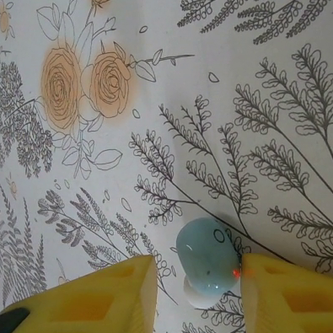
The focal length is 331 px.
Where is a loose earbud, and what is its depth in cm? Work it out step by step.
Position in the image: (208, 263)
Edges: (200, 217), (217, 303)
Apparent size = sqrt((217 - 200)**2 + (303 - 217)**2) = 88 px
True size ~ 2.6 cm
Depth = focal length * true size / apparent size = 331 * 2.6 / 88 = 9.8 cm
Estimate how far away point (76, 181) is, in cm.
15.5
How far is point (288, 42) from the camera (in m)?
0.081
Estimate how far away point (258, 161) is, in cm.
9.0
